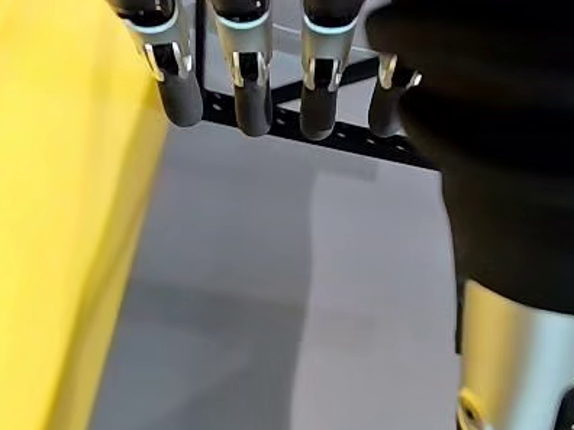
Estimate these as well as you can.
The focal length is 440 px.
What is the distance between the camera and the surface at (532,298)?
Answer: about 5.9 cm
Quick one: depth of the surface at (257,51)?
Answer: about 14.3 cm
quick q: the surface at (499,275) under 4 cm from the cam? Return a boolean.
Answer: false
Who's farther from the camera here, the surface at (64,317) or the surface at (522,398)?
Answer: the surface at (64,317)
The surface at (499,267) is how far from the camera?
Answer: about 6.0 cm
